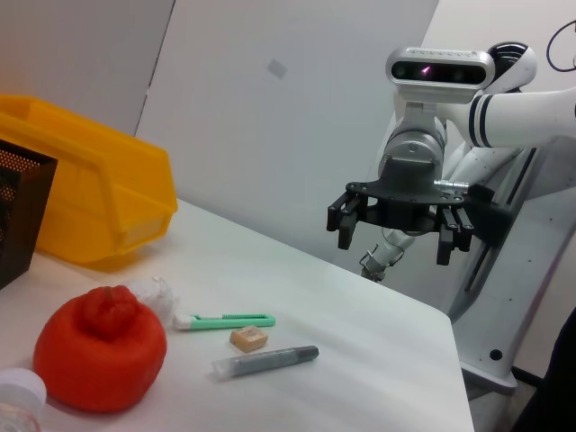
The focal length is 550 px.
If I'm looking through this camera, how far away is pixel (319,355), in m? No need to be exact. 0.56 meters
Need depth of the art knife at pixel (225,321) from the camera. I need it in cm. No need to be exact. 53 centimeters
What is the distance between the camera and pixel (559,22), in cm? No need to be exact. 245 centimeters
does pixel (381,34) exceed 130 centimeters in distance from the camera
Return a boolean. false
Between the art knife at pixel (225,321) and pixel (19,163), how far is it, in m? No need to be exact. 0.23 meters
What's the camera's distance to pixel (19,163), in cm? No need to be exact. 49 centimeters
